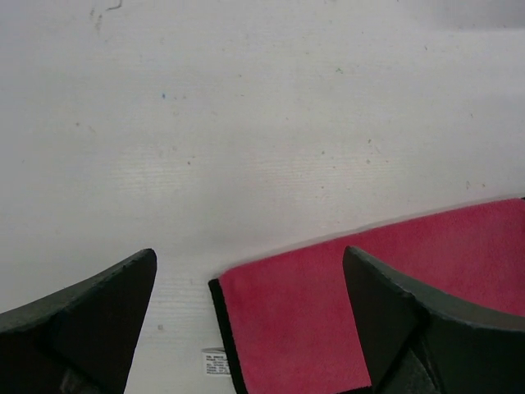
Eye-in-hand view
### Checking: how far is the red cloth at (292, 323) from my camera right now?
26.9 cm.

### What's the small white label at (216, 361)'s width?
2.0 cm.

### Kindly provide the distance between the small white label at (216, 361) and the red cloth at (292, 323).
7.5 cm.

